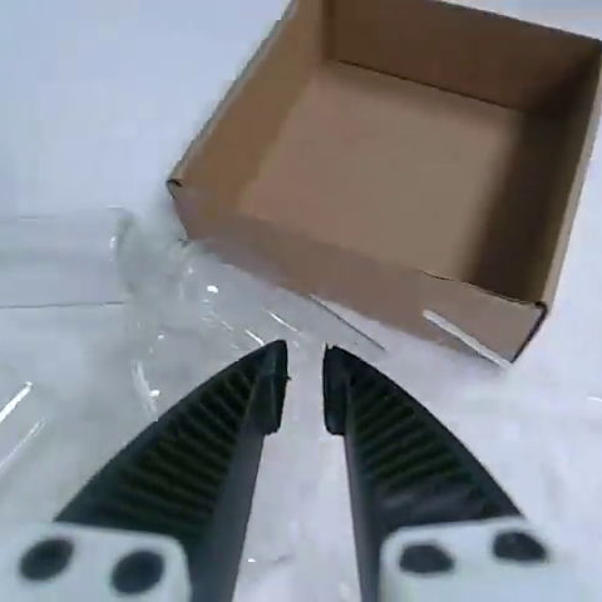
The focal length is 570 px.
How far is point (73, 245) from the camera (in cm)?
32.7
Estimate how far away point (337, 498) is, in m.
0.238
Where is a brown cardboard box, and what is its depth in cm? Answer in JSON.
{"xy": [395, 151], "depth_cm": 36.1}
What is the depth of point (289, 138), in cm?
37.2
